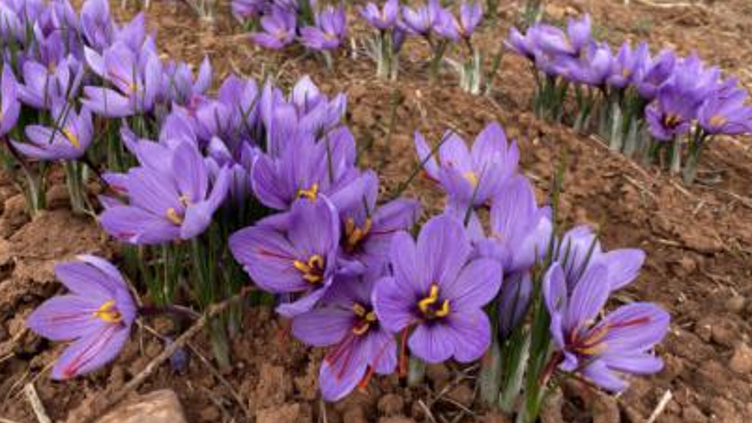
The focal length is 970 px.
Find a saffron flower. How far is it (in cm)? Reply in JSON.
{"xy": [438, 292], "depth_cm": 35.4}
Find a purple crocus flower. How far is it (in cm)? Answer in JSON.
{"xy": [513, 246], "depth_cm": 35.6}
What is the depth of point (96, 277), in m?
0.356
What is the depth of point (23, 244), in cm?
36.9
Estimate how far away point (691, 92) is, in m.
0.376
